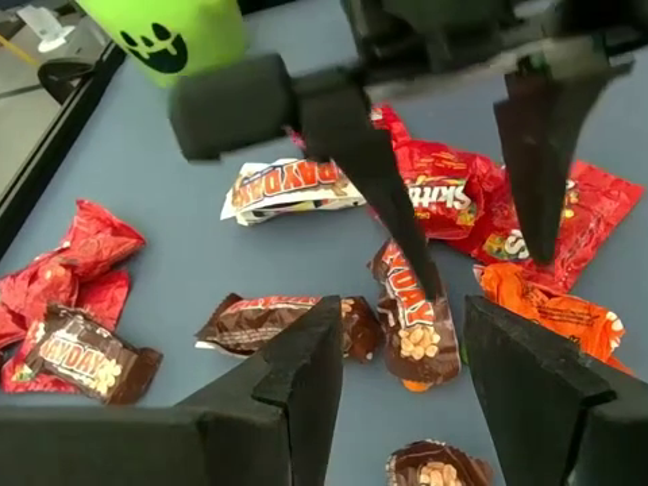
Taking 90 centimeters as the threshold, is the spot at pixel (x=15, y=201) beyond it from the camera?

Nope.

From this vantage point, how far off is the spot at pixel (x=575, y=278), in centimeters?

Around 19.9 centimeters.

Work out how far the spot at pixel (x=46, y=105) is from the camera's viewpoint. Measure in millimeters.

Around 2730 millimeters.

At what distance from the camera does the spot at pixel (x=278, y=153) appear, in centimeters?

Around 33.8 centimeters.

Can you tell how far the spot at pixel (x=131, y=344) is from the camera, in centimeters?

Around 26.4 centimeters.

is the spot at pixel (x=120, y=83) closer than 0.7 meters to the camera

Yep.

